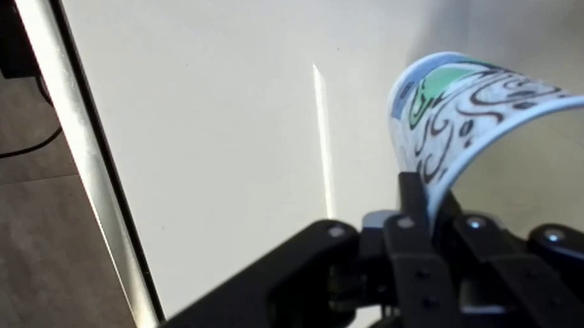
Depth reading at the patterned paper cup at pixel (471, 107) (cm)? Answer in a sentence.
Answer: The camera sees the patterned paper cup at pixel (471, 107) at a depth of 15.4 cm.
Depth reading at the spot at (65, 44) (cm)? Answer in a sentence.
Answer: The camera sees the spot at (65, 44) at a depth of 29.6 cm.
Depth reading at the spot at (229, 312) (cm)? Answer in a sentence.
Answer: The camera sees the spot at (229, 312) at a depth of 9.4 cm.
Depth reading at the spot at (8, 11) (cm)? Answer in a sentence.
Answer: The camera sees the spot at (8, 11) at a depth of 96.6 cm.
Depth reading at the spot at (489, 52) (cm)? Answer in a sentence.
Answer: The camera sees the spot at (489, 52) at a depth of 26.6 cm.
